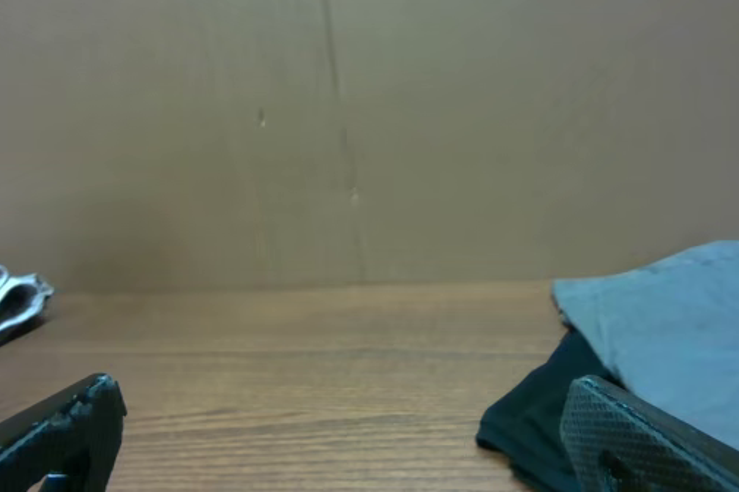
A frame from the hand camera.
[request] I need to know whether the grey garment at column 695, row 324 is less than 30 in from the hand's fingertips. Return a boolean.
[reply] true
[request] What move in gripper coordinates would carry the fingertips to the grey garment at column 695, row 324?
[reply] right by 12.0 in / down by 6.9 in / forward by 10.5 in
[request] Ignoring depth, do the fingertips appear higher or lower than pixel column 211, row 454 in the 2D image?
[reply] higher
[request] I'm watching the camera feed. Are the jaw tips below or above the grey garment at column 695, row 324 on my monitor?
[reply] below
